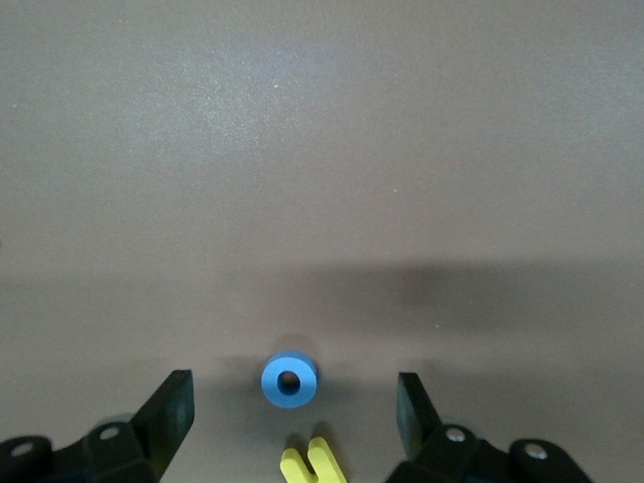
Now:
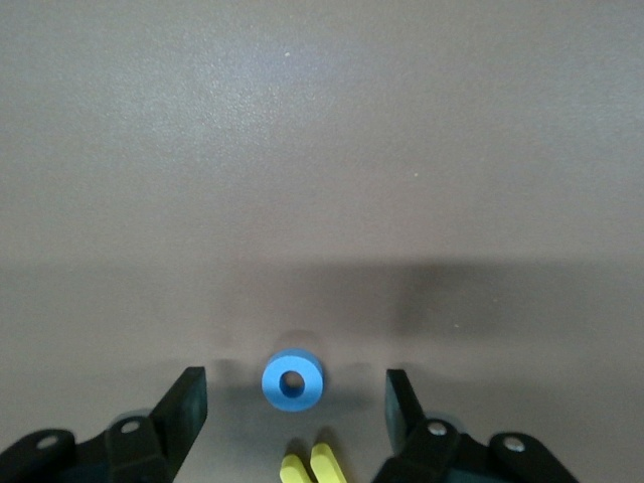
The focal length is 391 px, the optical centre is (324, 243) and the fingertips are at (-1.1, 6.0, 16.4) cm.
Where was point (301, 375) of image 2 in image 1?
[297, 374]
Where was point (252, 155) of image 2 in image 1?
[249, 161]
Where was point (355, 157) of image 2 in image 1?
[352, 161]
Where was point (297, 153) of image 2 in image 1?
[295, 157]
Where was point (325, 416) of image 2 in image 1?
[320, 411]
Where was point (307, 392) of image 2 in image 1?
[302, 390]
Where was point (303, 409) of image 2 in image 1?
[299, 405]
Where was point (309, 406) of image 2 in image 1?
[305, 402]
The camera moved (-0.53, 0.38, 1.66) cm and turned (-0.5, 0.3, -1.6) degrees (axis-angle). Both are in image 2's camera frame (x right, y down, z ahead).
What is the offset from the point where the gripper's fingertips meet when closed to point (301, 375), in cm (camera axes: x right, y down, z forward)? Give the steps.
Match in image 1: (297, 374)
Lens distortion: small
With the camera's turn undone = (297, 374) rotated by (0.5, -0.3, 1.6) degrees = (291, 369)
Shift in x = 291 - 301 = -10 px
Pixels from centre = 291 - 324 = -33 px
Depth = (focal length × move right - pixels from centre × move ahead) / shift = (391 × (-0.53) - (-33) × 1.66) / (-10) = (-207.23 - (-54.78)) / (-10) = -152.45 / (-10) = 15.2 cm
Right of the camera = (x - centre x) × depth / focal length = (301 - 324) × 15.2 / 391 = -0.9 cm
Down from the camera = (y - centre y) × depth / focal length = (375 - 243) × 15.2 / 391 = 5.1 cm
Offset = (right, down, depth) - fingertips = (-0.9, 5.1, 15.2) - (-1.1, 6.0, 16.4) = (0.2, -0.9, -1.2) cm
Is that point where the fingertips would close? yes
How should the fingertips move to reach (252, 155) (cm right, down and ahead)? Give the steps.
Match in image 1: (249, 161)
Lens distortion: small
With the camera's turn undone = (249, 161) rotated by (0.5, -0.3, 1.6) degrees = (249, 155)
Shift in x = 249 - 252 = -3 px, too small to triangulate
Depth by eye ≈ 15.6 cm
Right of the camera = (x - centre x) × depth / focal length = (252 - 324) × 15.6 / 391 = -2.9 cm
Down from the camera = (y - centre y) × depth / focal length = (155 - 243) × 15.6 / 391 = -3.5 cm
Offset = (right, down, depth) - fingertips = (-2.9, -3.5, 15.6) - (-1.1, 6.0, 16.4) = (-1.8, -9.5, -0.8) cm
Is that point where the fingertips would close? no
